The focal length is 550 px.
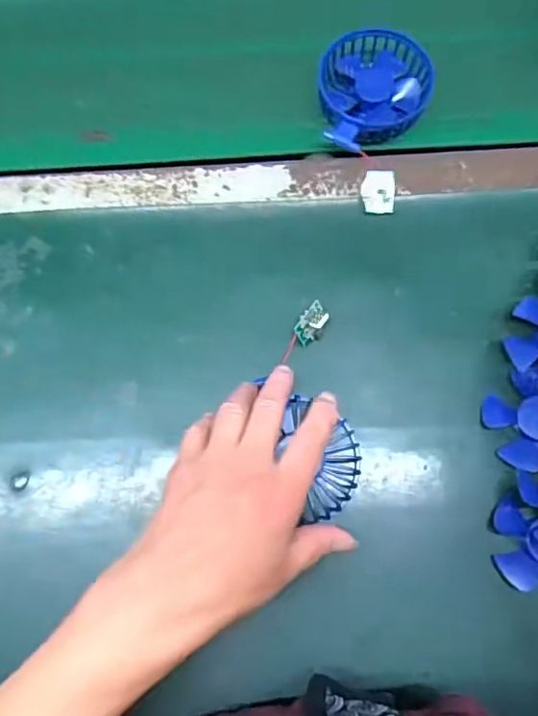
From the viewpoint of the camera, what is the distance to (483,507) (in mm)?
379

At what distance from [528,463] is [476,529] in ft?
0.187

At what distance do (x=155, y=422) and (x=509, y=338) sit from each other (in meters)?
0.262

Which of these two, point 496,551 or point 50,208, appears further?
point 50,208

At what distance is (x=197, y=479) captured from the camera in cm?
29.7

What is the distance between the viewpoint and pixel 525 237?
0.420 metres

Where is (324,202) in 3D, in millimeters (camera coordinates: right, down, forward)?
(43, -121, 431)

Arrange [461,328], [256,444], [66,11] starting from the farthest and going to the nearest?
[66,11]
[461,328]
[256,444]

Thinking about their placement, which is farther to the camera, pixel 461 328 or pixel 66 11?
pixel 66 11

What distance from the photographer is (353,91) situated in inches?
17.40

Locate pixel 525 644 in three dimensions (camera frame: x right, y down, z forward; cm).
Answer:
(16.9, 18.9, 36.3)

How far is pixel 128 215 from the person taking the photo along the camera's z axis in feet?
1.388

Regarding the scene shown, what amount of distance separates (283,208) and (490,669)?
352 millimetres

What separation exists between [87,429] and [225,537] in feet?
0.525

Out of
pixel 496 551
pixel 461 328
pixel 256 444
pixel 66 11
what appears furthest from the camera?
pixel 66 11

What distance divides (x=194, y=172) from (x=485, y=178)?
9.15 inches

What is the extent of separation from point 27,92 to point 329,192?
596mm

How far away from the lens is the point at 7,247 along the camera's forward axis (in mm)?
422

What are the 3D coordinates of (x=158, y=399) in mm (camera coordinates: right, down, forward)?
(-79, 30, 398)

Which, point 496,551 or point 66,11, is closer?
point 496,551

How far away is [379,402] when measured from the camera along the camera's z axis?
403mm

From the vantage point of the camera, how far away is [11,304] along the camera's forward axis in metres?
0.415

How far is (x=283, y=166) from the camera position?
1.454 ft
